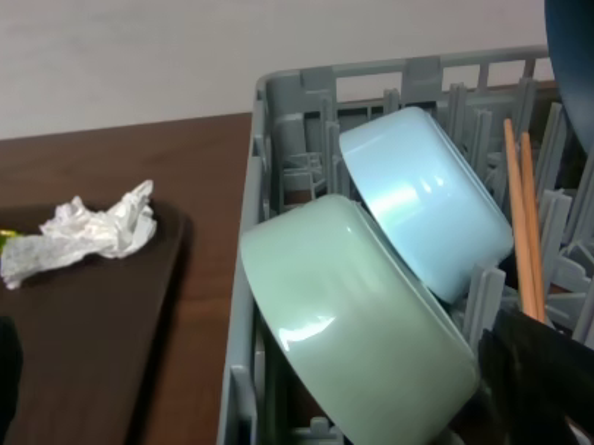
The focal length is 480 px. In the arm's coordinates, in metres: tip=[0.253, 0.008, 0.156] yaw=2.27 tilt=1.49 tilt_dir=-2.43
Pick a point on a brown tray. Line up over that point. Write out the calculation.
Brown tray: at (88, 311)
Where the gripper would land: below the image
Offset right in the image: about -0.139 m
Offset up in the image: about 0.185 m
Image right, in the arm's axes = (cos(yaw), sin(yaw)) = (cos(2.27), sin(2.27)) = (-0.644, 0.765)
Image up, in the arm's axes = (-sin(yaw), cos(yaw)) = (-0.765, -0.644)
Move = offset right * image right + offset up * image up = -0.139 * (-0.644, 0.765) + 0.185 * (-0.765, -0.644) = (-0.052, -0.225) m
Target = tip + move = (0.253, 0.008) + (-0.052, -0.225) = (0.201, -0.217) m
Distance to move = sqrt((-0.052)^2 + (-0.225)^2) = 0.231 m
Lined up to begin with (within 0.02 m)? 0.231 >= 0.02, so no
